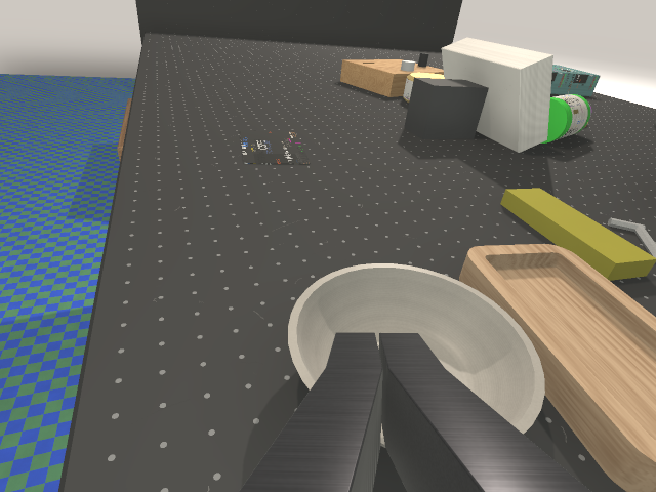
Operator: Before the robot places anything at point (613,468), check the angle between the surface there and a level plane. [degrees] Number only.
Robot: 90
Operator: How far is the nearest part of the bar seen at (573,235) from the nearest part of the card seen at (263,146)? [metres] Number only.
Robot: 0.151
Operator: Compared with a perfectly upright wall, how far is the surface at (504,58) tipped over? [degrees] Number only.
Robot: 66
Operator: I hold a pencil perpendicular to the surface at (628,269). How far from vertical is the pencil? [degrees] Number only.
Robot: 90
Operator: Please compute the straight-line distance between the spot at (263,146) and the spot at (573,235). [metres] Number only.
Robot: 0.247
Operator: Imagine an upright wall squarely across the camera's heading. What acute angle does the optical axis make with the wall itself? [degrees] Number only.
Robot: 58
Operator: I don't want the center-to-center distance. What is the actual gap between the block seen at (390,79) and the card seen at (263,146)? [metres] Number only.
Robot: 0.251
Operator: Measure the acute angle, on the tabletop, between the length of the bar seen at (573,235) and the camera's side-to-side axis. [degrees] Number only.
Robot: 74
